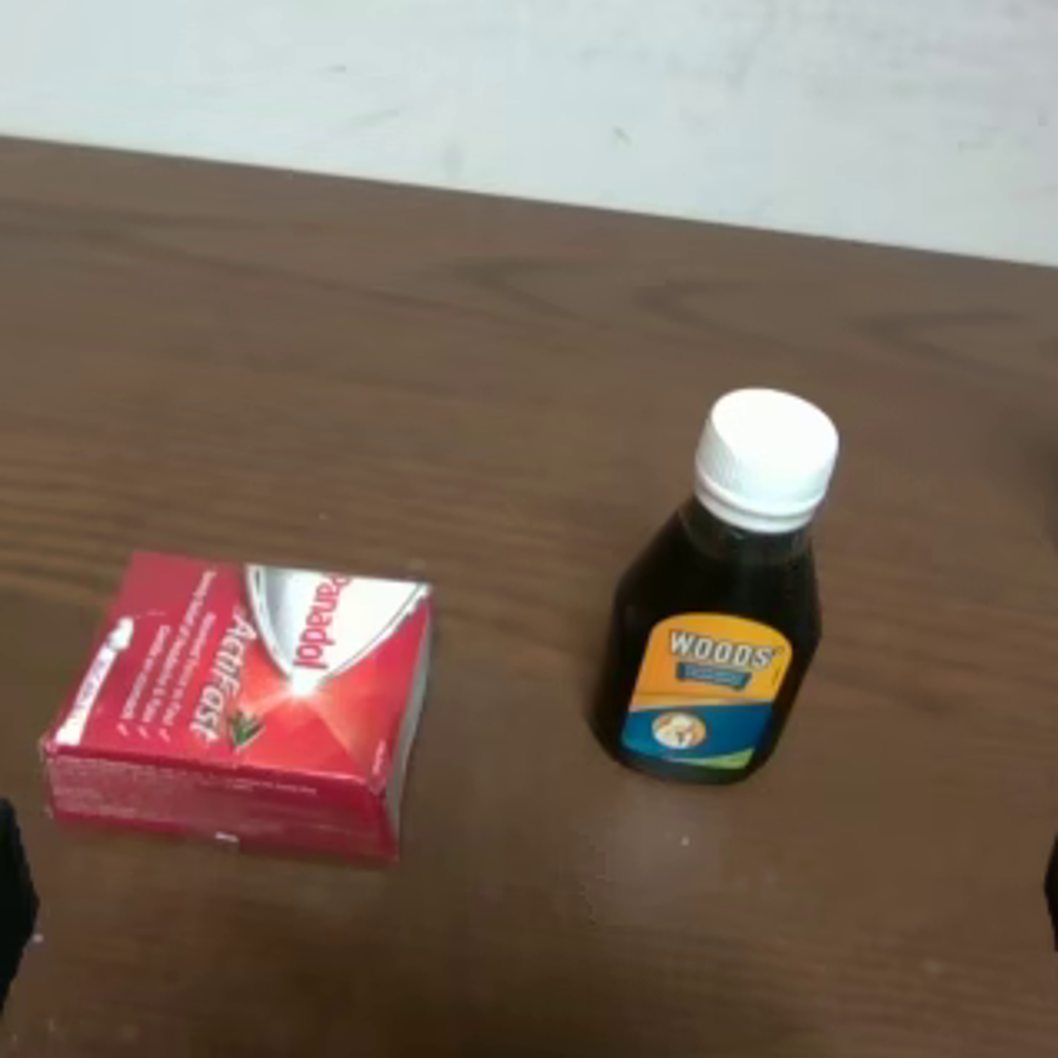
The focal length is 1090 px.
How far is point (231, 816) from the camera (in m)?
0.265
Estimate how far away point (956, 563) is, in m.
0.389
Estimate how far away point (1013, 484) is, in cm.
43.4
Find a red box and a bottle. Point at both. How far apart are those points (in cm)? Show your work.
Red box: at (234, 723), depth ≈ 26.2 cm
Bottle: at (716, 623), depth ≈ 26.2 cm
Gap in the image plane ≈ 11.9 cm
Depth gap = 26.2 - 26.2 = 0.0 cm
Distance = √(gap in the image plane² + depth gap²) = √(11.9² + 0.0²) = 11.9 cm
